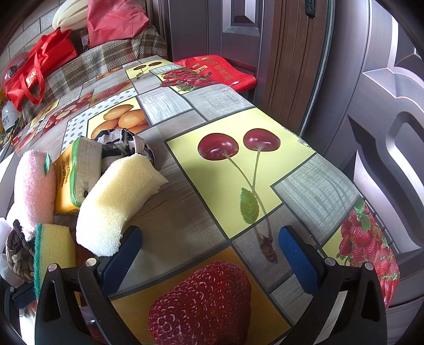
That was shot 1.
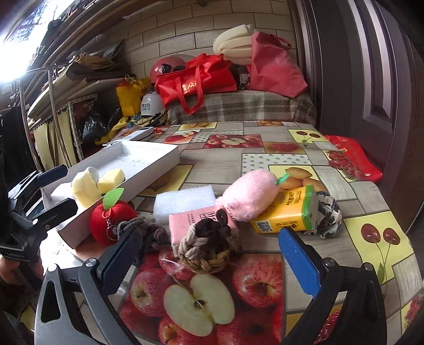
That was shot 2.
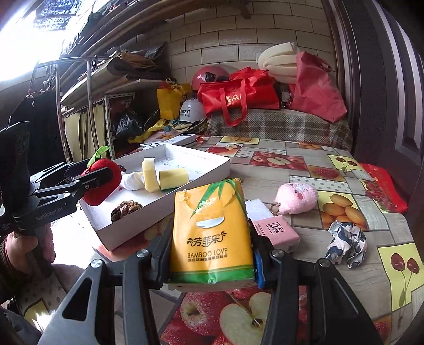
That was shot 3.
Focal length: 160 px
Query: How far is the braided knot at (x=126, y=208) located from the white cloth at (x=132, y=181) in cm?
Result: The Euclidean distance from the braided knot at (x=126, y=208) to the white cloth at (x=132, y=181) measures 7.7 cm.
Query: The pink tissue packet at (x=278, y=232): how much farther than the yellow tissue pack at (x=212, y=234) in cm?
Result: The range offset of the pink tissue packet at (x=278, y=232) beyond the yellow tissue pack at (x=212, y=234) is 8.6 cm.
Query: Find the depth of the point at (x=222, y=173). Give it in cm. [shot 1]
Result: The point at (x=222, y=173) appears at a camera distance of 14.1 cm.
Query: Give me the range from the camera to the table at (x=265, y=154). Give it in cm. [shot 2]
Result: The z-distance from the camera to the table at (x=265, y=154) is 36.9 cm.
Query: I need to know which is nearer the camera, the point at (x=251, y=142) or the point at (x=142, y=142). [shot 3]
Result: In the comparison between the point at (x=251, y=142) and the point at (x=142, y=142), the closer to the camera is the point at (x=251, y=142).
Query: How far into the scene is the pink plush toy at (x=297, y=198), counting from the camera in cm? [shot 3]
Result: The z-distance from the camera to the pink plush toy at (x=297, y=198) is 22.4 cm.
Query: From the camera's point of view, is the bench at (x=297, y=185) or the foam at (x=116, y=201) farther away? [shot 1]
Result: Of the foam at (x=116, y=201) and the bench at (x=297, y=185), the one with the larger depth is the bench.
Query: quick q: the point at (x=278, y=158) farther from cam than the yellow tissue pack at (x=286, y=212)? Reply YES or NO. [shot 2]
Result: YES
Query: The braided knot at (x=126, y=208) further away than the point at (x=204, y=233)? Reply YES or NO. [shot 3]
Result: YES
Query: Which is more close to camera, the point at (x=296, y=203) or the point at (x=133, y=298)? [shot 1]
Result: Of the point at (x=296, y=203) and the point at (x=133, y=298), the shallower in depth is the point at (x=133, y=298).
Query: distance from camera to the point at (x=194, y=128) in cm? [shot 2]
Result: The point at (x=194, y=128) lies at roughly 63.0 cm from the camera.
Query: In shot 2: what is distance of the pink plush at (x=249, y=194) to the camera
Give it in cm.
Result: The range from the camera to the pink plush at (x=249, y=194) is 16.0 cm.
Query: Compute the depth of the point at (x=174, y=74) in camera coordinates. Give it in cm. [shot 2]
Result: The camera is separated from the point at (x=174, y=74) by 69.8 cm.
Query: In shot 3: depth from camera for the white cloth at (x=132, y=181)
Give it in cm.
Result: The white cloth at (x=132, y=181) is at a depth of 29.5 cm.
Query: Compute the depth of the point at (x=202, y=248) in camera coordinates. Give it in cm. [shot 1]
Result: The distance between the lens and the point at (x=202, y=248) is 10.6 cm.
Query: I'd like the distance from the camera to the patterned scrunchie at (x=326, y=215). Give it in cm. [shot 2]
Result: In camera coordinates, the patterned scrunchie at (x=326, y=215) has a depth of 16.0 cm.
